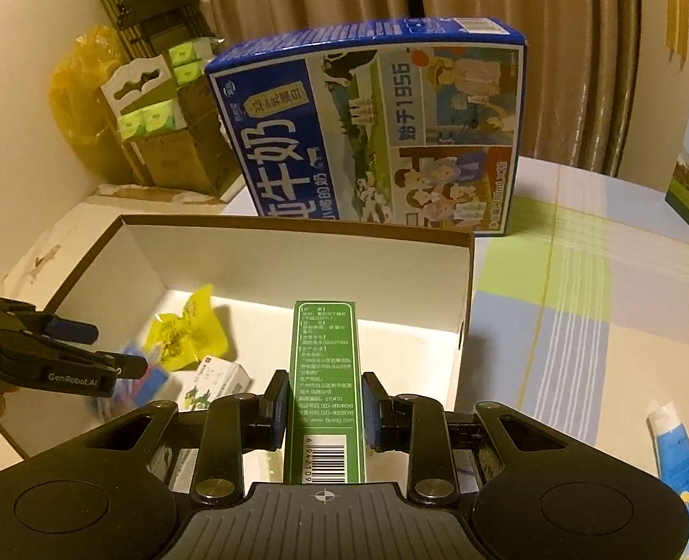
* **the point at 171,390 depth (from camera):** 13 inches.
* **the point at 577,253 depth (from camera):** 15 inches.
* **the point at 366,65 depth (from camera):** 11 inches.
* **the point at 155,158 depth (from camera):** 44 inches.
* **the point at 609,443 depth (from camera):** 9 inches.
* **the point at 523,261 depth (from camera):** 15 inches.
